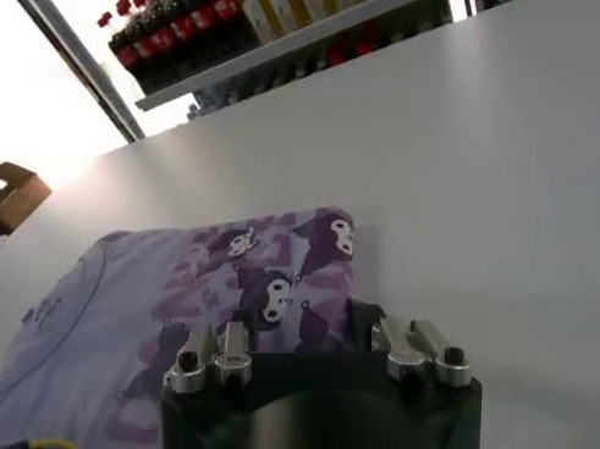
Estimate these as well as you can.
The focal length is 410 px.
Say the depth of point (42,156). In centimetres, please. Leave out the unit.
255.5

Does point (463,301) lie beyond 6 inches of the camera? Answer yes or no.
Yes

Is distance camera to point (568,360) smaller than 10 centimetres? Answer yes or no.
No

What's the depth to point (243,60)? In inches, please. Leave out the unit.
38.0

